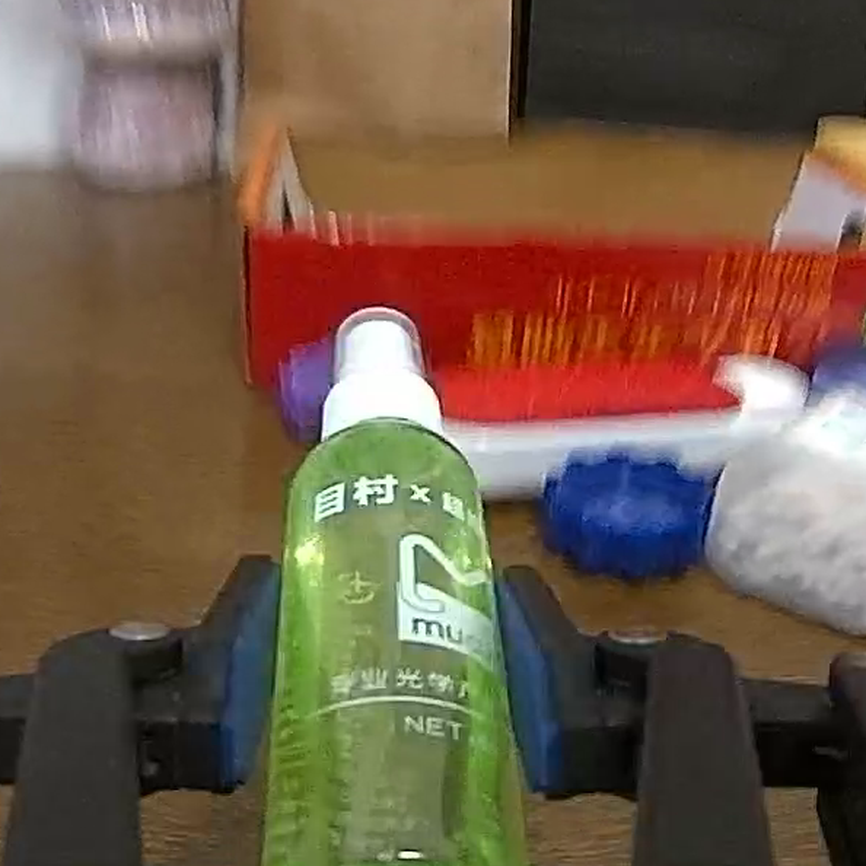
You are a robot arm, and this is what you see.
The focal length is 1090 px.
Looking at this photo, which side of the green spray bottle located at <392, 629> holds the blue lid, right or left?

Right.

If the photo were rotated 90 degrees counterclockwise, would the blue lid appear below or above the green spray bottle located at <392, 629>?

Above.

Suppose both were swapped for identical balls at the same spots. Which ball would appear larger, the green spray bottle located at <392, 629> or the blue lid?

The green spray bottle.

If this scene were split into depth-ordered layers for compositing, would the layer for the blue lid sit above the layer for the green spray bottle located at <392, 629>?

No.

